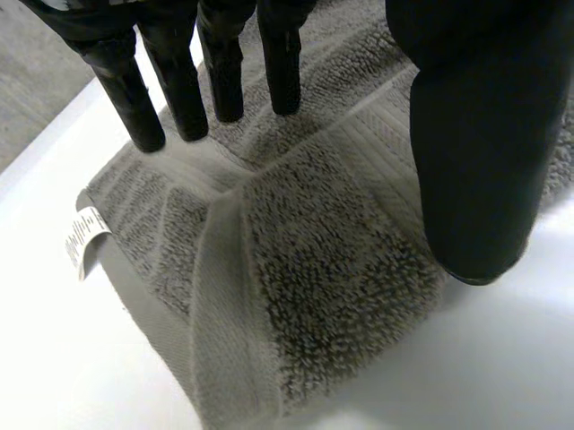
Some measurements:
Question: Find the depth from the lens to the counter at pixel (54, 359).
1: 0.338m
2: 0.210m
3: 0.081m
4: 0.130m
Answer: 2

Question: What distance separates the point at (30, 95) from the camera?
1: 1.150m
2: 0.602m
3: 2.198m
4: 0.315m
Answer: 2

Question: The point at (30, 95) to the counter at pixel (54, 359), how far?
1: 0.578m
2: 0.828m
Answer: 1

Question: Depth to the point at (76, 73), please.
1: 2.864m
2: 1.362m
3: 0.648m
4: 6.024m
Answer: 3

